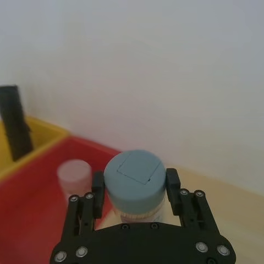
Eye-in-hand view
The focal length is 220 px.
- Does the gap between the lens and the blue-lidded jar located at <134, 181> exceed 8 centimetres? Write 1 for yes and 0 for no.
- 1
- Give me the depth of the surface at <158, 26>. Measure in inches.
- 10.9 inches
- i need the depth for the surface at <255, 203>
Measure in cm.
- 30.8 centimetres
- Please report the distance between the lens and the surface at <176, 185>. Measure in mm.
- 158 millimetres
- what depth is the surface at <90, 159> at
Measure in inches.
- 16.6 inches
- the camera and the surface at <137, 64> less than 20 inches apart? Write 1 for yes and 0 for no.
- 1
